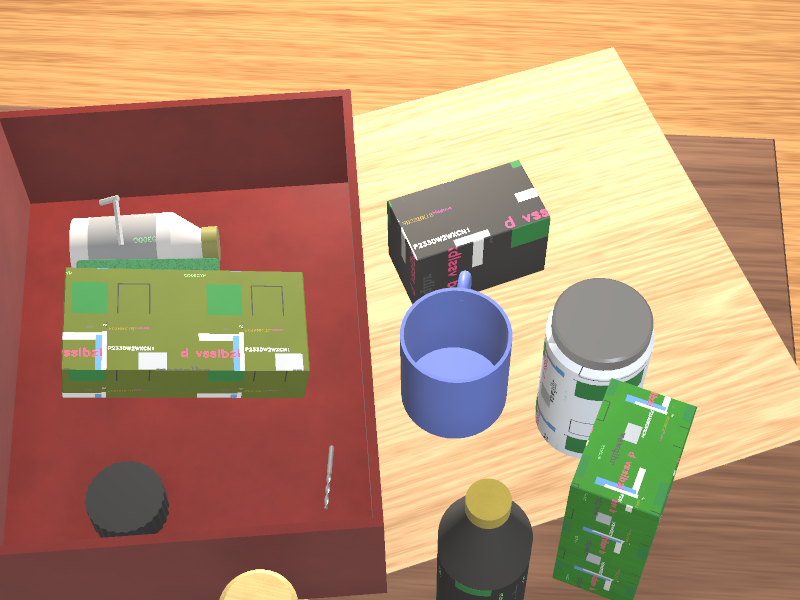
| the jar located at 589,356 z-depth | 1034 millimetres |
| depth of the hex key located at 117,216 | 1206 millimetres |
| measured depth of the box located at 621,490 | 967 millimetres |
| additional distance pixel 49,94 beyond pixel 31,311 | 1061 millimetres |
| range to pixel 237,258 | 1265 millimetres |
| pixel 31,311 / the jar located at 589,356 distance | 495 millimetres |
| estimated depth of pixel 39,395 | 1192 millimetres |
